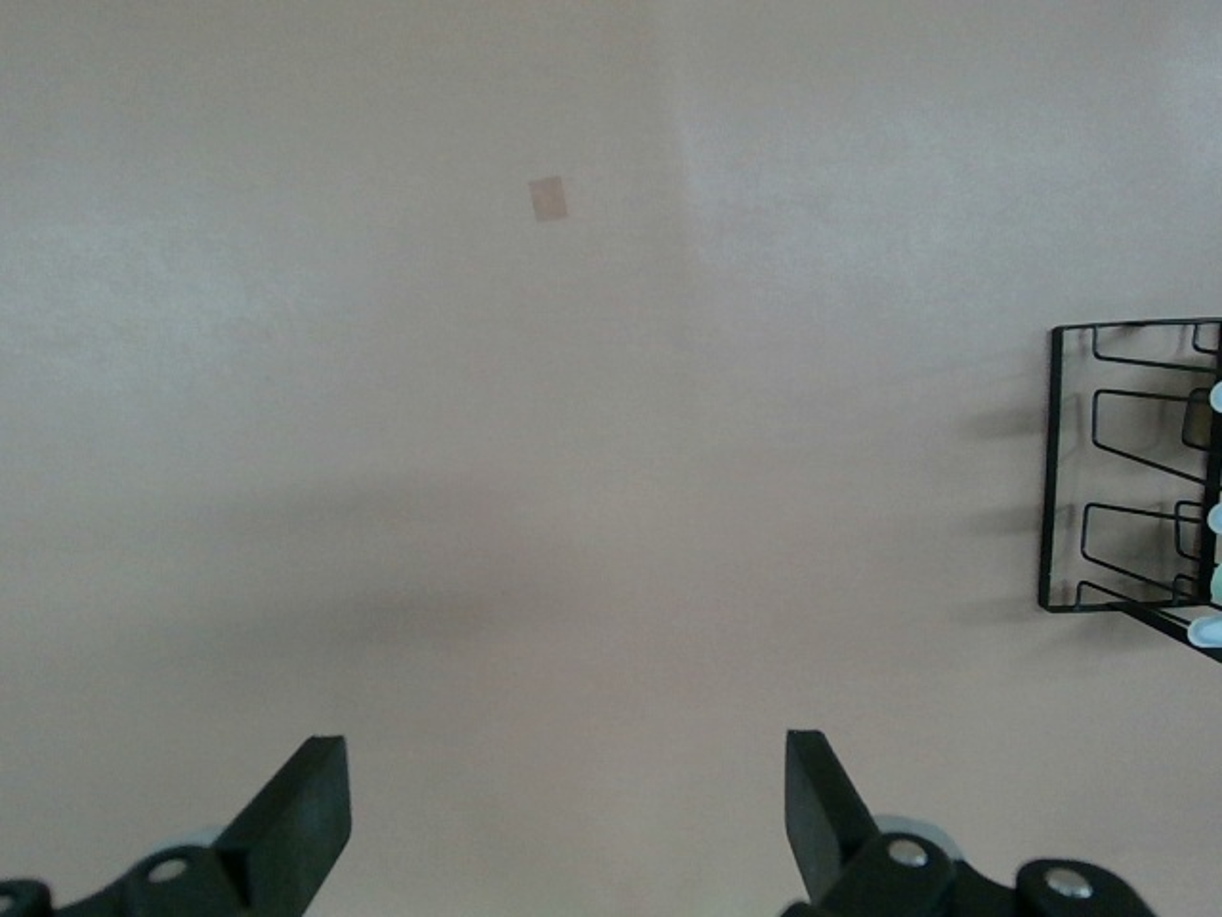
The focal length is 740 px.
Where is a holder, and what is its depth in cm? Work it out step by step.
Pixel: (1127, 469)
Endpoints: (1125, 609), (1139, 321)
Apparent size = √((1139 − 1125)² + (609 − 321)²) = 288 px
Physical size ≈ 22.8 cm
Distance from the camera = focal length × physical size ÷ apparent size = 740 × 22.8 ÷ 288 = 58.6 cm
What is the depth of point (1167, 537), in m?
0.584
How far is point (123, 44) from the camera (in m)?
0.521
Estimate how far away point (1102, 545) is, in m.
0.585
